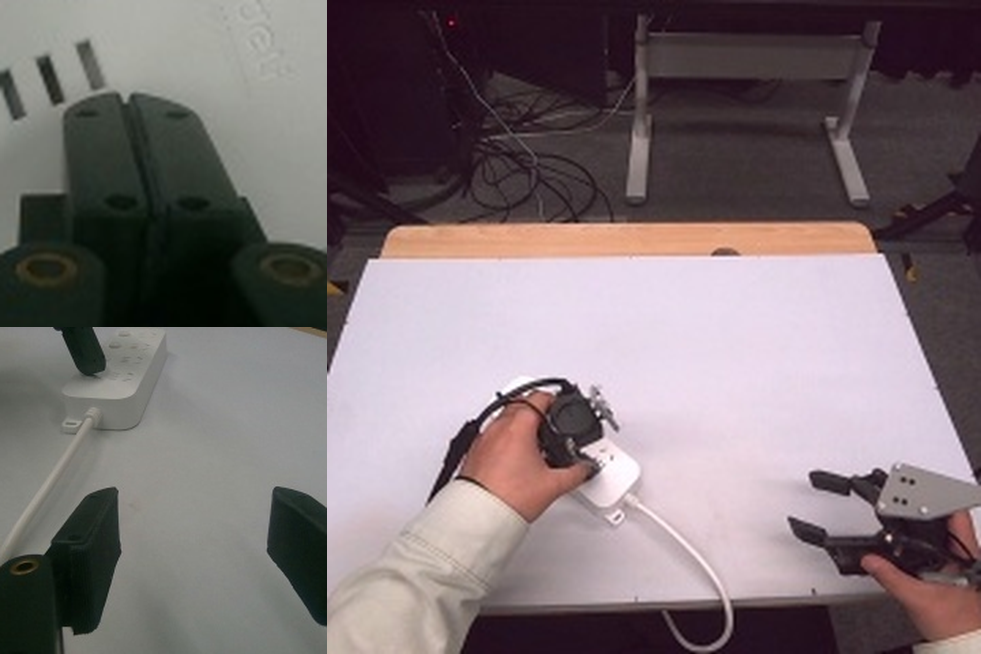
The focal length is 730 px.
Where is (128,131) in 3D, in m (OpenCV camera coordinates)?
(-0.005, -0.004, 0.093)

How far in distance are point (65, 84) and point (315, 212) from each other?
0.043 metres

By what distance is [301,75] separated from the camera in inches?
4.51

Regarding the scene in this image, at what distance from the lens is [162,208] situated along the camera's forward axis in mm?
80

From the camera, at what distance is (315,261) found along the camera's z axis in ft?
0.257

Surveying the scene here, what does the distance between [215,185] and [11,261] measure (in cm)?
2.5

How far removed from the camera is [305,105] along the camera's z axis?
115 mm

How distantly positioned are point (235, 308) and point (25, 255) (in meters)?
0.022

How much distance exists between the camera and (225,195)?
83 millimetres

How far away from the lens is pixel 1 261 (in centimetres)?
7.3

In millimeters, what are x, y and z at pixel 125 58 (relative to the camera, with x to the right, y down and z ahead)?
(-6, -16, 111)

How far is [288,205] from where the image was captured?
0.114m

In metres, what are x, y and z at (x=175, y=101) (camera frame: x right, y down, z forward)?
(0.001, -0.009, 0.112)

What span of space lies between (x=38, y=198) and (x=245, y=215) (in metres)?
0.027

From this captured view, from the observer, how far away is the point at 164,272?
0.261ft

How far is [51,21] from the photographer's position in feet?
0.358
